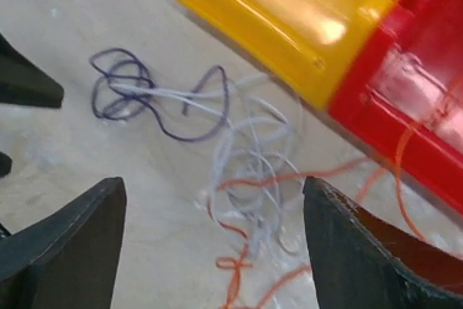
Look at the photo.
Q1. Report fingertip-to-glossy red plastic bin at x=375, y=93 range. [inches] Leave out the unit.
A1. 4.8

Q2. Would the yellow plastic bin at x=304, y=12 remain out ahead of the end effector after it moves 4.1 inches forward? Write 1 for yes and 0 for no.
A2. 1

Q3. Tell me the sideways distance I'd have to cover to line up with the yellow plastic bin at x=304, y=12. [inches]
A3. 2.1 right

